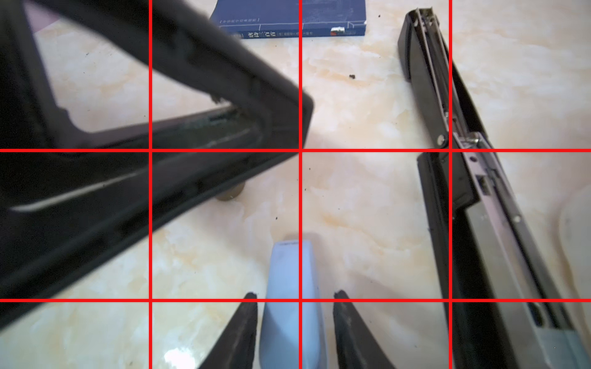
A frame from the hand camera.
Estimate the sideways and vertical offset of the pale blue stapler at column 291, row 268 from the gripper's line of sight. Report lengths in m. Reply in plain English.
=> The offset is 0.000 m to the left and 0.012 m up.
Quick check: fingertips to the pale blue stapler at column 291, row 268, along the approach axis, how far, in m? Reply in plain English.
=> 0.007 m in the pointing direction.
